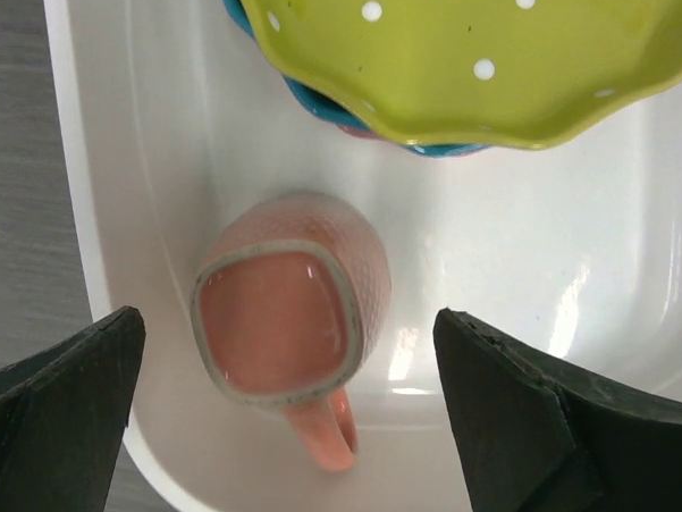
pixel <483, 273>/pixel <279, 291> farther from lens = Pixel <483, 273>
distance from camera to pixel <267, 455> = 0.210 meters
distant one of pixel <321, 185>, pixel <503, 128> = Pixel <321, 185>
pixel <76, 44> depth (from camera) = 0.166 meters
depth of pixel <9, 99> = 0.240 meters
